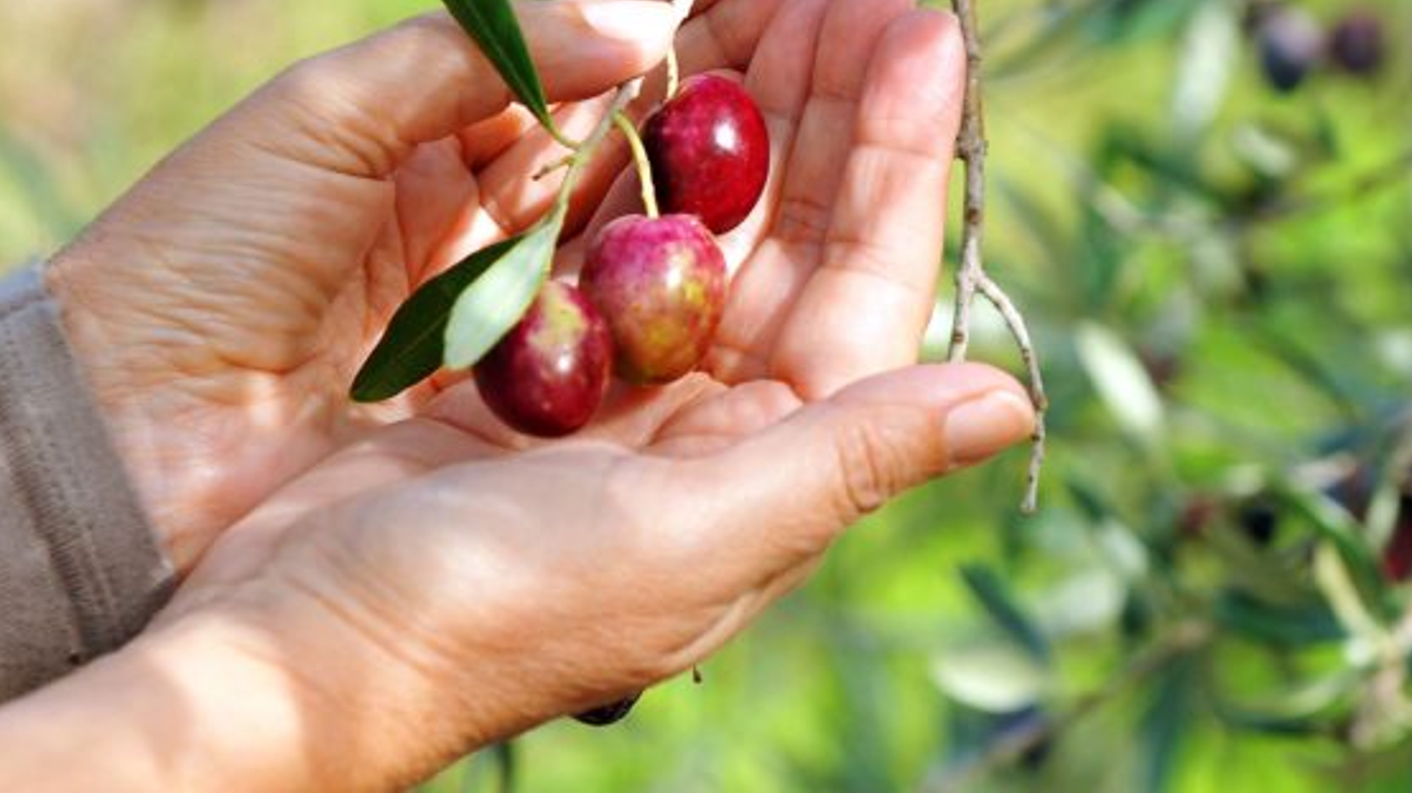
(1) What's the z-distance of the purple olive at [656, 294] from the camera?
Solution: about 0.583m
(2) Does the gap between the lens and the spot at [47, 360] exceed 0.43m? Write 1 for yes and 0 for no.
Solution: 1
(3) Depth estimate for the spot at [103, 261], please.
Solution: about 0.637m
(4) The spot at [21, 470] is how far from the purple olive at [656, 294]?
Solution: about 0.113m
